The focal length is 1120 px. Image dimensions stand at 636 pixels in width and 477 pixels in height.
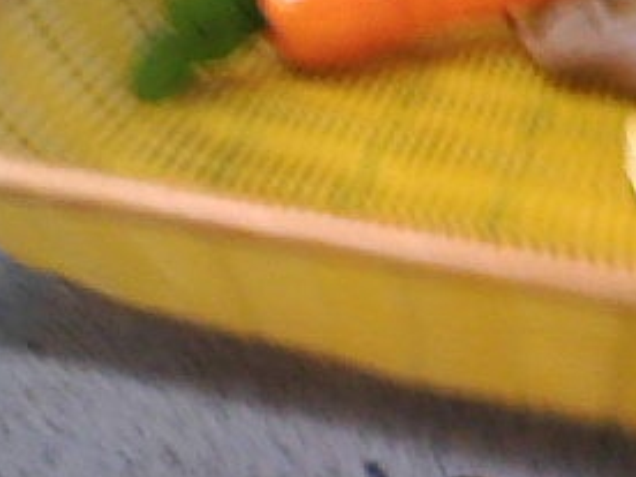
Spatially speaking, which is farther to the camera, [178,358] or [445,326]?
[178,358]

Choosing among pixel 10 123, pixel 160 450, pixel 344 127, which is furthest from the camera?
pixel 344 127

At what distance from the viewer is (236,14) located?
1.324 feet

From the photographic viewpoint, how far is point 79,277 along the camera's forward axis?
294mm

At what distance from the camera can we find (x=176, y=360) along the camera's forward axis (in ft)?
0.965

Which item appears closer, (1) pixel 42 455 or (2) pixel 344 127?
(1) pixel 42 455

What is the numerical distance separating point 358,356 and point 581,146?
145 millimetres

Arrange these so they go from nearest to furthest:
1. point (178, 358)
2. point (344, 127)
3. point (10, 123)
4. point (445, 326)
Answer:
point (445, 326), point (178, 358), point (10, 123), point (344, 127)

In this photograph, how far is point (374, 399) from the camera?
11.00 inches

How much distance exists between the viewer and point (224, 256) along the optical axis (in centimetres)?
24.5

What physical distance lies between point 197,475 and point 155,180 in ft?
0.411

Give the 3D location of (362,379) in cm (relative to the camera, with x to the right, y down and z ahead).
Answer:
(1.1, 3.6, 28.5)

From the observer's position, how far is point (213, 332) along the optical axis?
303 millimetres

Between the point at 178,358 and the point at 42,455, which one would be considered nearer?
the point at 42,455

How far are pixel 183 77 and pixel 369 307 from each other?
0.180m

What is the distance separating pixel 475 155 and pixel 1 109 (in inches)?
5.81

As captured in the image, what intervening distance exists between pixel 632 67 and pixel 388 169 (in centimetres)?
9.3

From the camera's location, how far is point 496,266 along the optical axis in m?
0.206

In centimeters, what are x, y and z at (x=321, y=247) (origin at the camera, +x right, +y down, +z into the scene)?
(0.1, 0.2, 22.0)

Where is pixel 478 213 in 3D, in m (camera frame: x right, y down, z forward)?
(0.049, -0.008, 0.343)

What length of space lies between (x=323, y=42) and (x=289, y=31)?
13 millimetres

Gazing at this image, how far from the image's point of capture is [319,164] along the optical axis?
36.9 cm

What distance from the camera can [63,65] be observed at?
362mm
